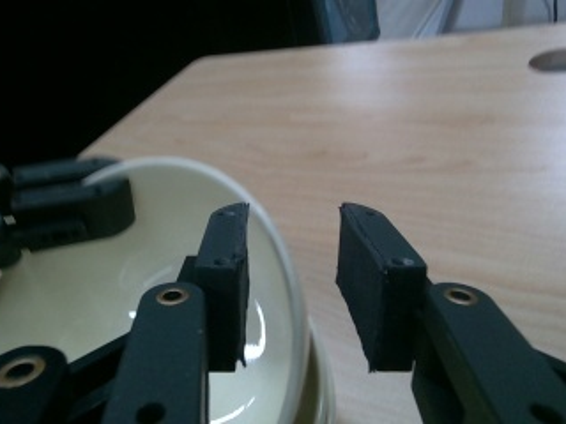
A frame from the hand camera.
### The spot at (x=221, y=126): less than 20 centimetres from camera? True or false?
false

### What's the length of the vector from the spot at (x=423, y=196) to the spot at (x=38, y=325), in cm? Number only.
26.0

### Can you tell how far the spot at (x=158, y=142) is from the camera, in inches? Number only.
19.7

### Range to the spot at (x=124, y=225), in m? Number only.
0.153

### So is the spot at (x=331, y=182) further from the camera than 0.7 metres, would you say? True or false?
false

